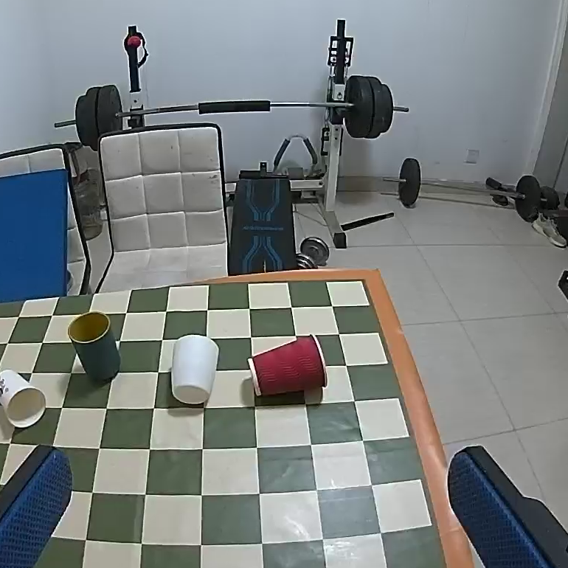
<question>Is a gripper opening of 1.2 inches wide enough to fit around the red ribbed cup at column 289, row 369? Write 1 for yes and 0 for no.</question>
<answer>0</answer>
<question>The dark green cup at column 92, row 338 stays put; if you carried the plain white cup at column 195, row 355 there, would you move it right or left across the image?</question>
<answer>left</answer>
<question>How do I get the red ribbed cup at column 289, row 369 to the location of the plain white cup at column 195, row 355? Answer in camera directions: left/right, up/down, forward/back. Answer in inches.</question>
<answer>left 5.7, up 0.8 and forward 0.7</answer>
